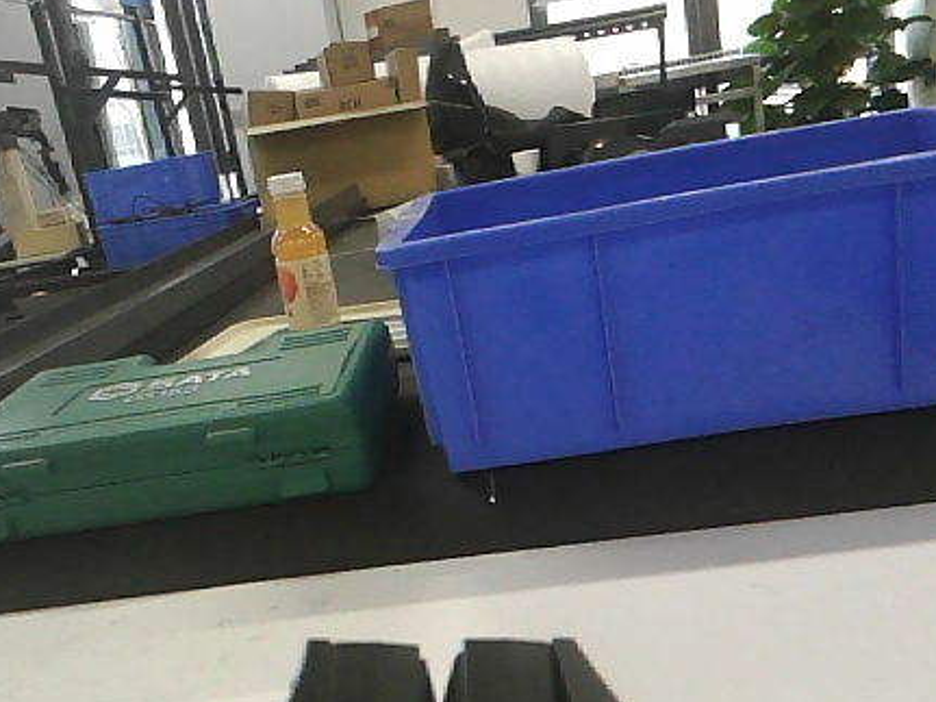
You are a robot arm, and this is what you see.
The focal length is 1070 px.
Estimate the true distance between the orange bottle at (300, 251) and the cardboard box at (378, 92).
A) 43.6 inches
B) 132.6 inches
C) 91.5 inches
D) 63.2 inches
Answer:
D) 63.2 inches
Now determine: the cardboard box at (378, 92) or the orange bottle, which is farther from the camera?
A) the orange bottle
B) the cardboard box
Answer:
B) the cardboard box
